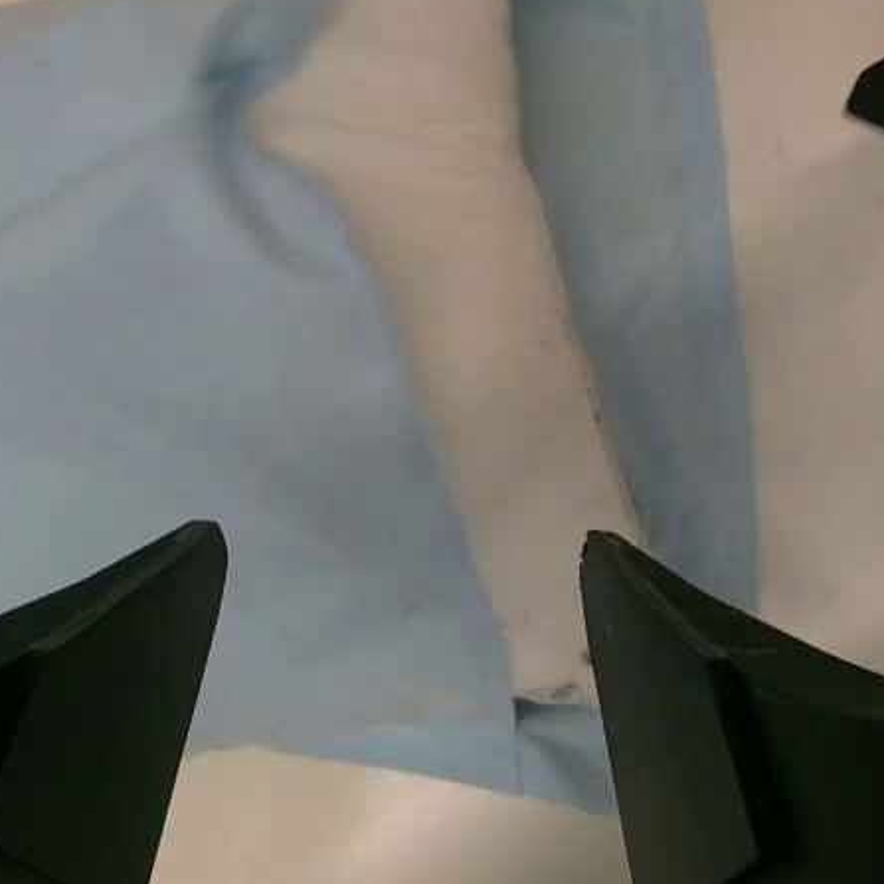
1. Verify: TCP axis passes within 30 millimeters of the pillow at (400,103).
No.
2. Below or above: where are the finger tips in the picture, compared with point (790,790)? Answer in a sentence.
In the picture, the finger tips are above point (790,790).
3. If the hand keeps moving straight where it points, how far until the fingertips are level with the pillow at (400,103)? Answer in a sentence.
The pillow at (400,103) lies ahead of the gripper tips, along the gripper axis, by 30.8 centimeters.
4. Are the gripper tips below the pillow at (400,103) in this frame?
Yes.
